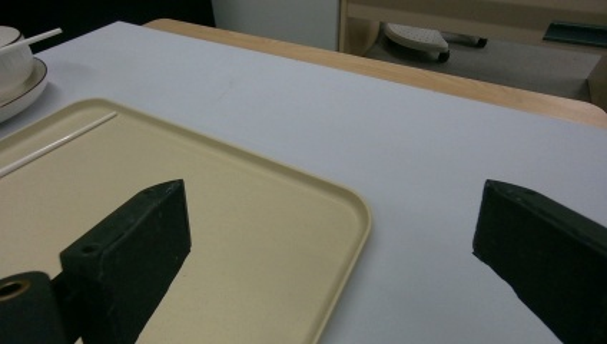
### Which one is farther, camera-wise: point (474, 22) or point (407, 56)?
point (407, 56)

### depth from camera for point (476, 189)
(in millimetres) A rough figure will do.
270

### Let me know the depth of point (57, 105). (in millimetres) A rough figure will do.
388

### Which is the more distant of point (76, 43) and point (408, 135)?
point (76, 43)

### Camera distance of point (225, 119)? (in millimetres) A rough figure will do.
355

